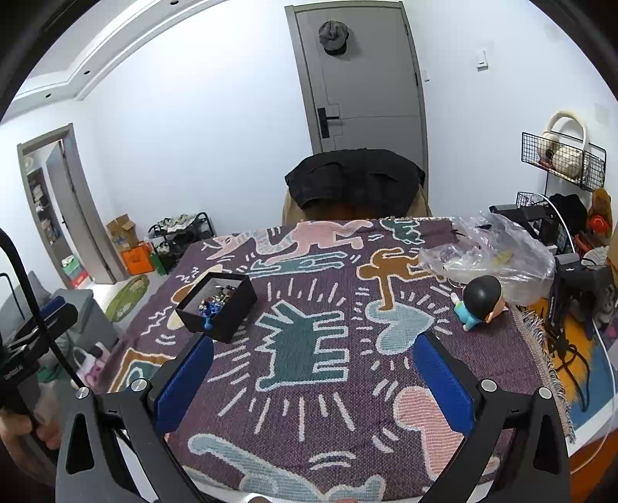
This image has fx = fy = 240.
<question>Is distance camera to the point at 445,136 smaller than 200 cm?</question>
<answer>Yep.</answer>
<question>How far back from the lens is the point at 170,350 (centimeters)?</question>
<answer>36.9 cm.</answer>
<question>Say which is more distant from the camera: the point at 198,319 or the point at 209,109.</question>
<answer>The point at 209,109.</answer>
